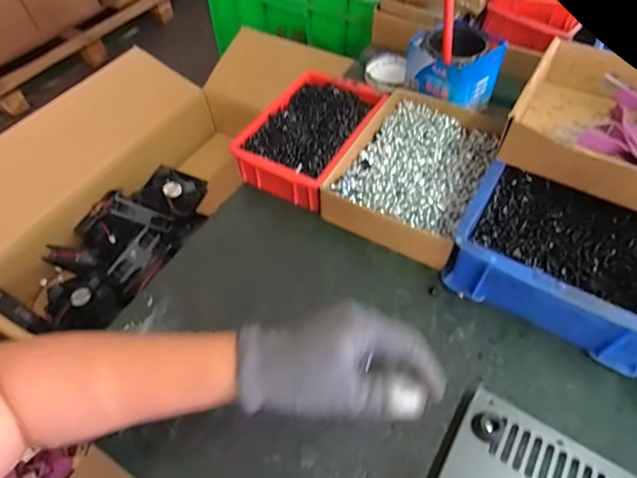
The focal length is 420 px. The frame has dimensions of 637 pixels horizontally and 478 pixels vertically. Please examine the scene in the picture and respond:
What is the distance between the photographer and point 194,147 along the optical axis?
0.913 metres

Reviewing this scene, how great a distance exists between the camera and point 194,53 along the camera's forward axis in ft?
6.309

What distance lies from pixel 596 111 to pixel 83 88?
32.74 inches

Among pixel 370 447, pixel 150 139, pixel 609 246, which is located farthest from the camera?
pixel 150 139

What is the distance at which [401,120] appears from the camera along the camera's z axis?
0.564 meters

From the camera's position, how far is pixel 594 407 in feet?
1.245

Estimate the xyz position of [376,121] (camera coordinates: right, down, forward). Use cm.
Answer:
(7.5, -15.3, 54.8)

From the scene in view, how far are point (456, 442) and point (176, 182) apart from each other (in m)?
0.583

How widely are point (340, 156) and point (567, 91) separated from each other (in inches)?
11.57

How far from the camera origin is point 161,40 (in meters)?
1.994

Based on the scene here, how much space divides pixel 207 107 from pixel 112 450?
69.9cm

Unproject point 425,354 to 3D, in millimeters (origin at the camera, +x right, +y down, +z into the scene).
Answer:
(75, 81, 296)

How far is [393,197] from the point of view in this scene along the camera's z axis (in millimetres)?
499

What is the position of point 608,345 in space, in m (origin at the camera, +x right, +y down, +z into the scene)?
(0.267, 0.098, 0.387)

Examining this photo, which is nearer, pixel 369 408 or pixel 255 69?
pixel 369 408

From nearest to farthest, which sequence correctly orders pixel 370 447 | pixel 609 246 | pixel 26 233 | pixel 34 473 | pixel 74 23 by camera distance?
1. pixel 370 447
2. pixel 609 246
3. pixel 34 473
4. pixel 26 233
5. pixel 74 23

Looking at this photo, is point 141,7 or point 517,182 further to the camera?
point 141,7

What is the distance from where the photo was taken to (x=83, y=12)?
6.719 ft

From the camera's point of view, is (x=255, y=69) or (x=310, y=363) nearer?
(x=310, y=363)

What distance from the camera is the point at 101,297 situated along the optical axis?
0.659 meters

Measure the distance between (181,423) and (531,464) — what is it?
0.304m

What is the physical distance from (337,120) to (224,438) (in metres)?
0.382

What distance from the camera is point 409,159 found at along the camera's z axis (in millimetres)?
535
